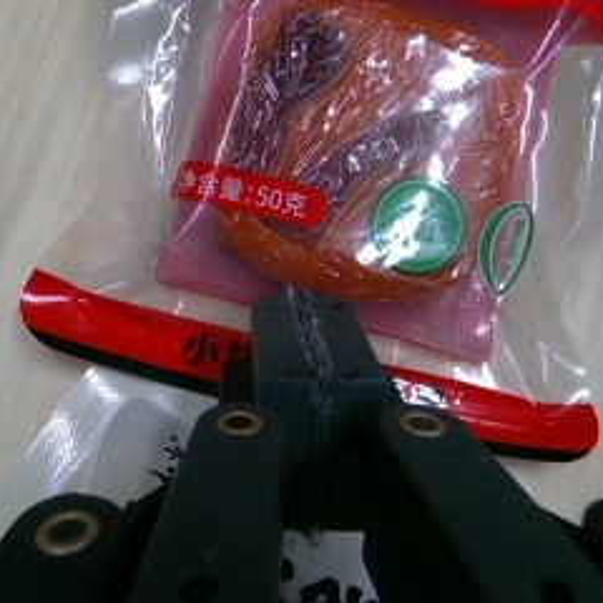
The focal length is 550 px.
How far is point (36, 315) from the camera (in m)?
0.11
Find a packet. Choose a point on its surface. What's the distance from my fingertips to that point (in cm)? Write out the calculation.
Where the fingertips would meet: at (295, 338), depth ≈ 11.4 cm
Packet: at (365, 149), depth ≈ 10.1 cm
Forward = object depth - fingertip depth = 10.1 - 11.4 = -1.3 cm
Right of the fingertips ≈ 1.2 cm
Down from the fingertips ≈ -3.6 cm
Distance = sqrt(forward^2 + right^2 + down^2) = sqrt((-1.3)^2 + 1.2^2 + (-3.6)^2) = 4.0 cm
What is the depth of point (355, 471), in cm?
7.4
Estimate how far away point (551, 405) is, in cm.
11.0
